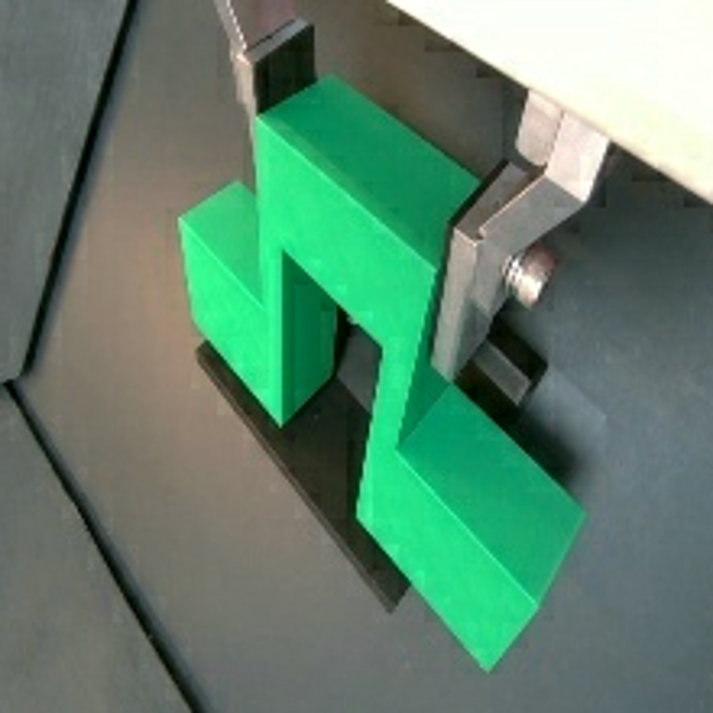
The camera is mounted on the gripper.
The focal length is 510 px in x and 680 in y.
sensor-to-spot at pixel 199,85 distance	0.267 meters
estimated 3D distance, the spot at pixel 150,552 to the spot at pixel 432,11	0.295 meters
farther-by the spot at pixel 176,708 vs the spot at pixel 539,691	0.080 meters
the spot at pixel 708,429 depth from viewpoint	0.175 meters
